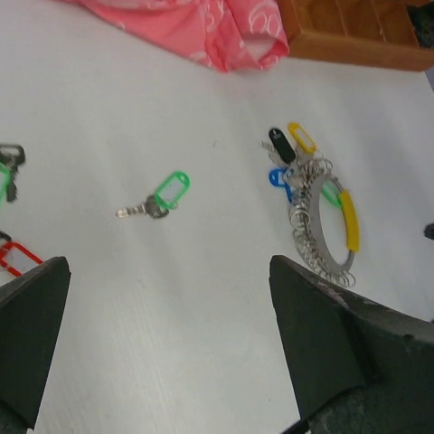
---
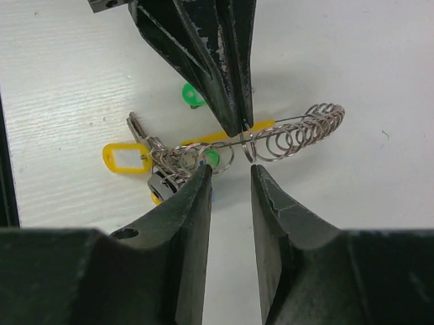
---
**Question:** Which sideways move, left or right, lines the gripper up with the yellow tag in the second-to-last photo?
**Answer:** Right.

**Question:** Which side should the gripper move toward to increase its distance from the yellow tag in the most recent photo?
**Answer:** Right.

